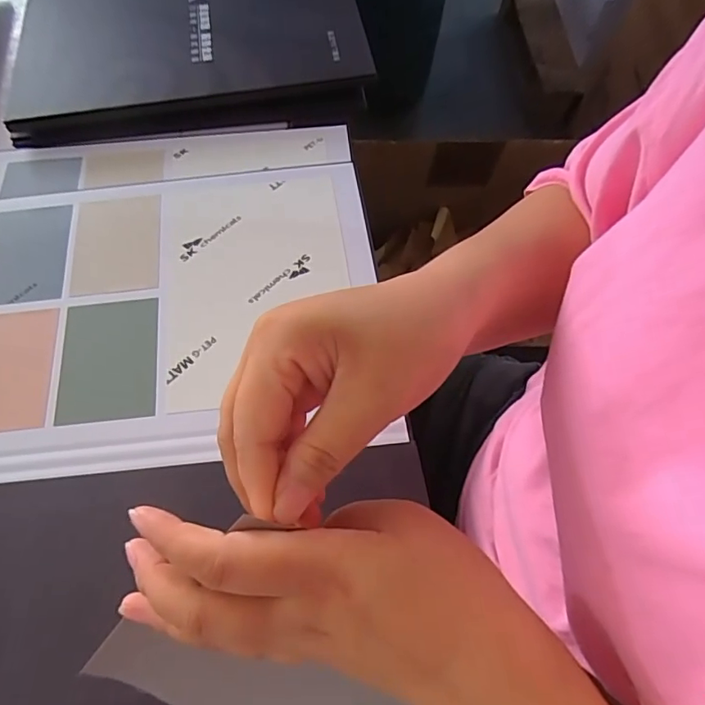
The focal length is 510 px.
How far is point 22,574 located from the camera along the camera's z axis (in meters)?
0.327

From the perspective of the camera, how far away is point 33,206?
475 mm

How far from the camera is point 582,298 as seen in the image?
0.241 m

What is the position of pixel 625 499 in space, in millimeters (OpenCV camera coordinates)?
(99, 55, 205)

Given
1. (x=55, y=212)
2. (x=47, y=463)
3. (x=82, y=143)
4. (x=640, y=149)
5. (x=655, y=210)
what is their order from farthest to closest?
1. (x=82, y=143)
2. (x=55, y=212)
3. (x=47, y=463)
4. (x=640, y=149)
5. (x=655, y=210)

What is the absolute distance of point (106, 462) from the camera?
361mm

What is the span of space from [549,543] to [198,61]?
1.858ft

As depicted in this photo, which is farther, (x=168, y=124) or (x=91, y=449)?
(x=168, y=124)

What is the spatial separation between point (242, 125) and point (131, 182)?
0.437 feet

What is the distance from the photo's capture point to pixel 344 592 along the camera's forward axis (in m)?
0.187

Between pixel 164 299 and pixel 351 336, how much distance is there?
0.961 ft

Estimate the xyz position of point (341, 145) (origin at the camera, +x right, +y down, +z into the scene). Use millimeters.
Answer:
(-16, -213, 525)

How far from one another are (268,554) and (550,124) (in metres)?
1.813

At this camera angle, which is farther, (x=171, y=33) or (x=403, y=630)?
(x=171, y=33)

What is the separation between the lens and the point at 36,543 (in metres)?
0.336

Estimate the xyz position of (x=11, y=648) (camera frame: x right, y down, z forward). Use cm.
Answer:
(-22.2, 19.2, 30.7)

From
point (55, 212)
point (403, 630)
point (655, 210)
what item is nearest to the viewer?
point (403, 630)

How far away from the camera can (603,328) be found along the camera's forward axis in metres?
0.225

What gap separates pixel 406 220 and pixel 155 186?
674 millimetres

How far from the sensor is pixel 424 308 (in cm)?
21.3

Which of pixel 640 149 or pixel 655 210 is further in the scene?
pixel 640 149

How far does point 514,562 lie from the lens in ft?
1.044

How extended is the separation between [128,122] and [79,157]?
0.211 ft
